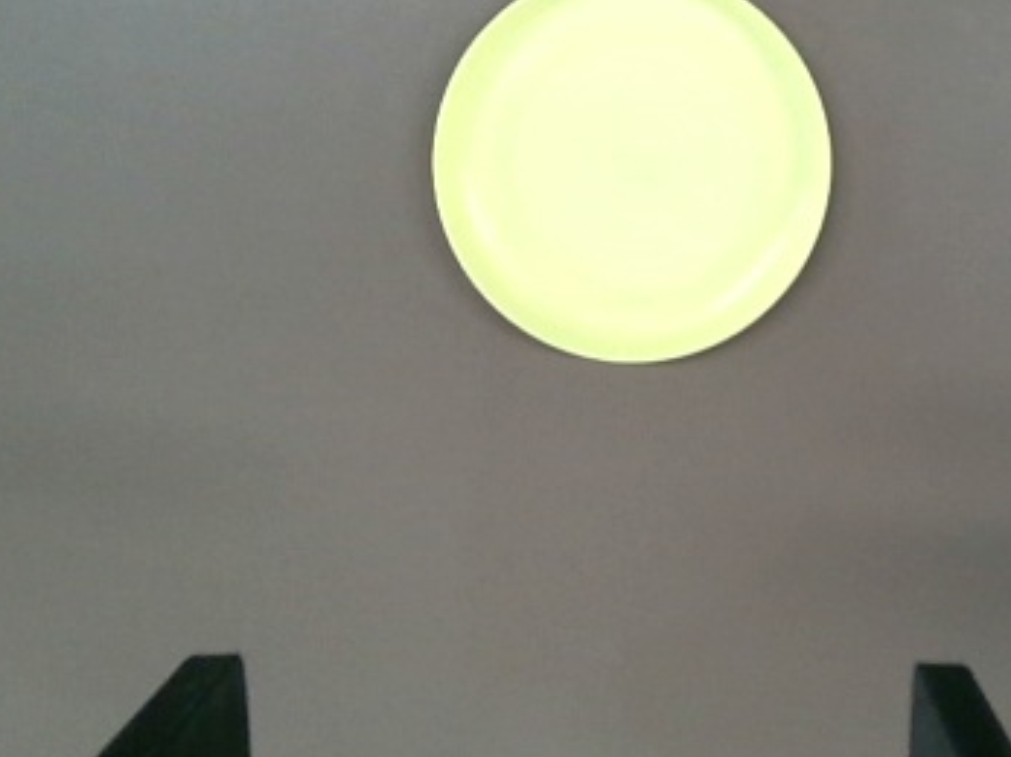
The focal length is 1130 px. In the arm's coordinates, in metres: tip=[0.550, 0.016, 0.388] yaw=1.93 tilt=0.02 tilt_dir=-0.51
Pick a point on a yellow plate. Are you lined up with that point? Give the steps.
Yellow plate: at (630, 147)
Where the gripper would land: (648, 302)
Offset right in the image ≈ -0.006 m
Offset up in the image ≈ 0.074 m
Image right, in the arm's axes = (cos(yaw), sin(yaw)) = (cos(1.93), sin(1.93)) = (-0.352, 0.936)
Image up, in the arm's axes = (-sin(yaw), cos(yaw)) = (-0.936, -0.352)
Move = offset right * image right + offset up * image up = -0.006 * (-0.352, 0.936) + 0.074 * (-0.936, -0.352) = (-0.067, -0.032) m
New position = tip + move = (0.550, 0.016) + (-0.067, -0.032) = (0.483, -0.016) m
Length of the move = sqrt((-0.067)^2 + (-0.032)^2) = 0.074 m
Lined up (within 0.02 m)? 0.074 >= 0.02, so no
